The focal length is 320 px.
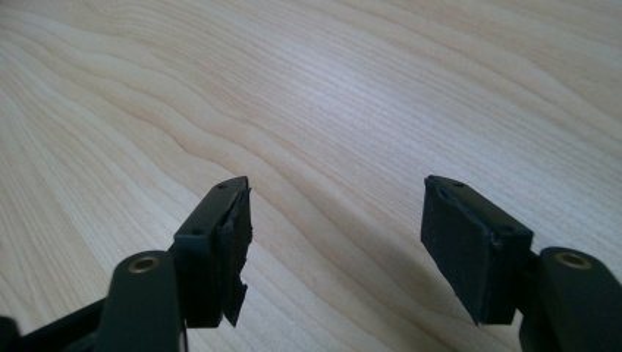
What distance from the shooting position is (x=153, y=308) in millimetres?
53

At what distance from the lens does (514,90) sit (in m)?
0.138

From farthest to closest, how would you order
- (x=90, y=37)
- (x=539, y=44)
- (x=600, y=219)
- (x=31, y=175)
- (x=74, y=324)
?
(x=90, y=37) → (x=31, y=175) → (x=539, y=44) → (x=600, y=219) → (x=74, y=324)

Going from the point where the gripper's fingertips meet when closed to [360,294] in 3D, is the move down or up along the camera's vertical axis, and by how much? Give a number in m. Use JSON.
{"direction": "down", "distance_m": 0.040}

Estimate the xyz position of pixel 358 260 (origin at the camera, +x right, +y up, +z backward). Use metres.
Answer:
(0.019, -0.034, -0.129)

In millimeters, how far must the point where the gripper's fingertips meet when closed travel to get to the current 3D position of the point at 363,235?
29

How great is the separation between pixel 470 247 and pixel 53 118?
0.809 ft

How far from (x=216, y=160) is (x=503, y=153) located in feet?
0.429

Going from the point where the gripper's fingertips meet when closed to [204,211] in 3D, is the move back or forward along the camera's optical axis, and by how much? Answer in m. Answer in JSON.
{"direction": "back", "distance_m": 0.036}

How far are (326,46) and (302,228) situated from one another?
0.098 m

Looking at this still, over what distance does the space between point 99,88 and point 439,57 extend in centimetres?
20.3

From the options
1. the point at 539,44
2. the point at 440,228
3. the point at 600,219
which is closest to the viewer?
the point at 440,228

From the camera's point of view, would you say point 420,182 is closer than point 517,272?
No

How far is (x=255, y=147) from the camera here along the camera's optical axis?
15.9cm

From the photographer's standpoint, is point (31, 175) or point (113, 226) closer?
point (113, 226)

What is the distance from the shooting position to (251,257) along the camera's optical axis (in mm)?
139

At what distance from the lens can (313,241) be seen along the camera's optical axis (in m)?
0.136

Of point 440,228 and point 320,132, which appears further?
point 320,132

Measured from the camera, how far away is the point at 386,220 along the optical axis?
0.431 ft

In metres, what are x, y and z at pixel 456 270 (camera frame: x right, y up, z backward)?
(0.037, -0.024, -0.079)

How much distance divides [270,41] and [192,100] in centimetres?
5.5

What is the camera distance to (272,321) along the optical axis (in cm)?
12.8

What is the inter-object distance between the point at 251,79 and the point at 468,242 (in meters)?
0.140

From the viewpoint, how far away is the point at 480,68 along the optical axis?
145mm

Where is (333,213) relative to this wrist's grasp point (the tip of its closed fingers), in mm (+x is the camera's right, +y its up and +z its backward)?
(1, -10, -25)

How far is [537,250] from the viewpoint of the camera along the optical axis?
0.377 ft

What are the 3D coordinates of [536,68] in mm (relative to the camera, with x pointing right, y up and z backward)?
(99, 47, -139)
